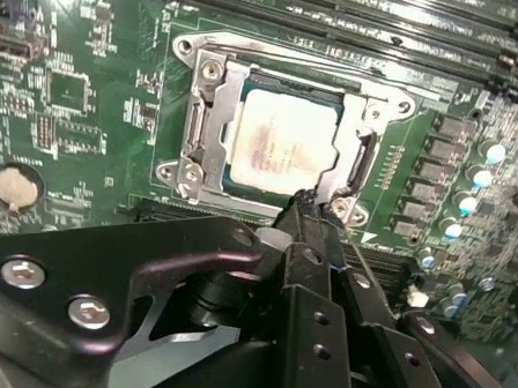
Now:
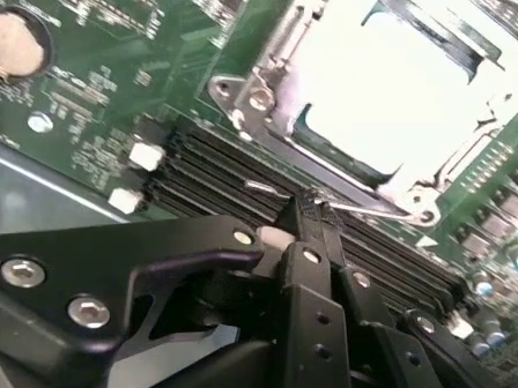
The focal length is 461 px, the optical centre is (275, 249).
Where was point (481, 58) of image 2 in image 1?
[343, 94]
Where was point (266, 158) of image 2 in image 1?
[216, 210]
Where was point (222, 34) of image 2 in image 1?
[152, 135]
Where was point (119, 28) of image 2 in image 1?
[81, 153]
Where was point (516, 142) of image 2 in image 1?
[403, 141]
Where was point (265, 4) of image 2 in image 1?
[172, 107]
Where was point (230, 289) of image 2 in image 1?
on the gripper
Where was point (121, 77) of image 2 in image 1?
[94, 185]
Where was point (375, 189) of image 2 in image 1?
hidden
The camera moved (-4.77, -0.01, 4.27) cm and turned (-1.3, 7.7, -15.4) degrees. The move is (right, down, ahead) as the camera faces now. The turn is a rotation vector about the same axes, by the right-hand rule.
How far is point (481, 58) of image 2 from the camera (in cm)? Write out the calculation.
Same point in image 1: (343, 94)
Lens distortion: small
With the camera's turn undone = (343, 94) rotated by (1.3, -7.7, 15.4) degrees = (321, 100)
Shift in x = 321 - 481 = -160 px
Pixels from centre = 321 - 275 = 46 px
Depth = (focal length * move right - pixels from centre * move ahead) / shift = (461 * (-4.77) - 46 * 4.27) / (-160) = (-2198.97 - 196.42) / (-160) = -2395.39 / (-160) = 15.0 cm
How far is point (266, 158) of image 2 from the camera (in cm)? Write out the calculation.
Same point in image 1: (216, 210)
Lens distortion: small
With the camera's turn undone = (216, 210) rotated by (1.3, -7.7, 15.4) degrees = (166, 175)
Shift in x = 166 - 266 = -100 px
Pixels from centre = 166 - 275 = -109 px
Depth = (focal length * move right - pixels from centre * move ahead) / shift = (461 * (-4.77) - (-109) * 4.27) / (-100) = (-2198.97 - (-465.43)) / (-100) = -1733.54 / (-100) = 17.3 cm
